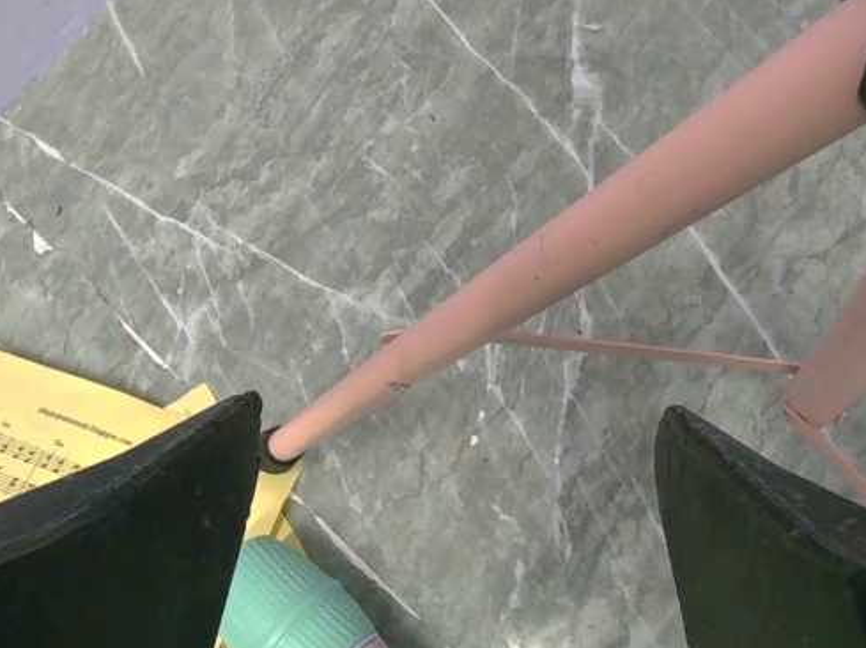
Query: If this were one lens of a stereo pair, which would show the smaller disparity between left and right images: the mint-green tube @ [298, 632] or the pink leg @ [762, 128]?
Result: The mint-green tube
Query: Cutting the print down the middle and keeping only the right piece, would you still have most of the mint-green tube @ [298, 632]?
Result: No
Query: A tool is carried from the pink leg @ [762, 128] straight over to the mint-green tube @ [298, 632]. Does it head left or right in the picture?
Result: Left
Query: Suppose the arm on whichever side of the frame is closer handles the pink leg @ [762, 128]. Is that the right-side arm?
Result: Yes
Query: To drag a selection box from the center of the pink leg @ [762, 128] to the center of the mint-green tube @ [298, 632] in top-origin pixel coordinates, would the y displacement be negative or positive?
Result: Positive
